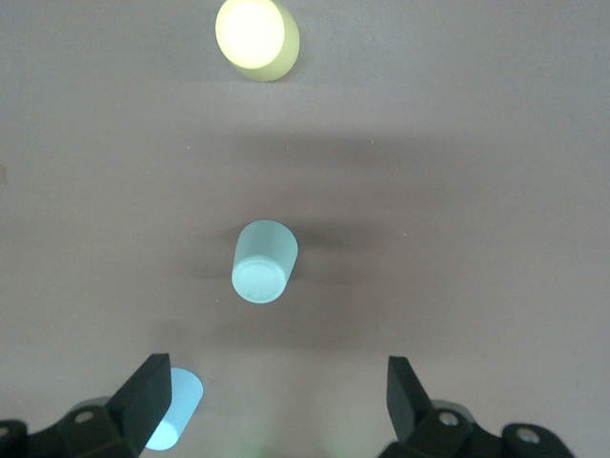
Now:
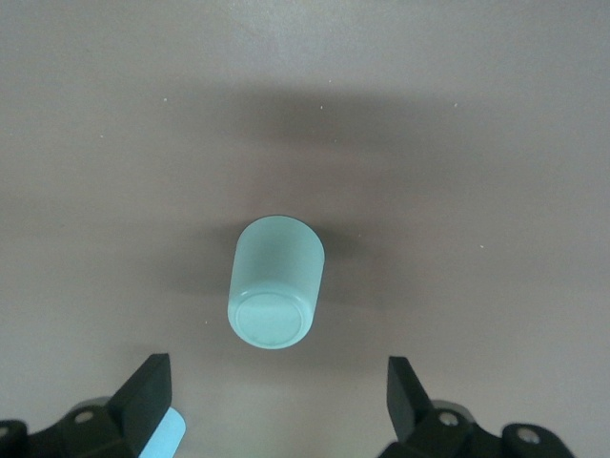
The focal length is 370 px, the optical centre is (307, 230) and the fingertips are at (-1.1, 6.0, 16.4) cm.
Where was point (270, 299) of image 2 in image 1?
[258, 267]
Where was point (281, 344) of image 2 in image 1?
[267, 299]
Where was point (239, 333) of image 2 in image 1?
[239, 292]
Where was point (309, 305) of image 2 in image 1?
[283, 272]
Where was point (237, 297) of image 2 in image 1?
[237, 267]
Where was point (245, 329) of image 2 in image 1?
[243, 289]
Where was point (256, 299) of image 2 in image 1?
[249, 267]
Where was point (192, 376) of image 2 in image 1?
[207, 346]
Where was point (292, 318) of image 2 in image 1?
[272, 280]
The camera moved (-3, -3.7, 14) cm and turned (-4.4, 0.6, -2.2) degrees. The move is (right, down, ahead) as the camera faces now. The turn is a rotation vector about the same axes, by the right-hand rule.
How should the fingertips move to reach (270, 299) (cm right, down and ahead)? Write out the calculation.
Same point in image 1: (258, 267)
Lens distortion: small
Without the rotation = (258, 267) rotated by (4.4, -0.6, 2.2) degrees = (253, 237)
Disparity in y = 237 − 299 = -62 px
Pixels from centre = 237 − 230 = 7 px
Depth = (focal length × move down − pixels from centre × move ahead) / disparity = (370 × (-3.7) − 7 × 14) / (-62) = (-1369 − 98) / (-62) = -1467 / (-62) = 23.7 cm
Right of the camera = (x − centre x) × depth / focal length = (270 − 307) × 23.7 / 370 = -2.4 cm
Down from the camera = (y − centre y) × depth / focal length = (299 − 230) × 23.7 / 370 = 4.4 cm
From the fingertips = (right, down, depth) − fingertips = (-2.4, 4.4, 23.7) − (-1.1, 6.0, 16.4) = (-1.3, -1.6, 7.3) cm
Would the fingertips close on that exact spot? no
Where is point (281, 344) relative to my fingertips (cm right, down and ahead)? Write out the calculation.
Same point in image 1: (267, 299)
Lens distortion: small
Without the rotation = (267, 299) rotated by (4.4, -0.6, 2.2) degrees = (261, 268)
Disparity in y = 268 − 344 = -76 px
Pixels from centre = 268 − 230 = 38 px
Depth = (focal length × move down − pixels from centre × move ahead) / disparity = (370 × (-3.7) − 38 × 14) / (-76) = (-1369 − 532) / (-76) = -1901 / (-76) = 25.0 cm
Right of the camera = (x − centre x) × depth / focal length = (281 − 307) × 25.0 / 370 = -1.8 cm
Down from the camera = (y − centre y) × depth / focal length = (344 − 230) × 25.0 / 370 = 7.7 cm
From the fingertips = (right, down, depth) − fingertips = (-1.8, 7.7, 25.0) − (-1.1, 6.0, 16.4) = (-0.7, 1.7, 8.6) cm
Would the fingertips close on that exact spot? no
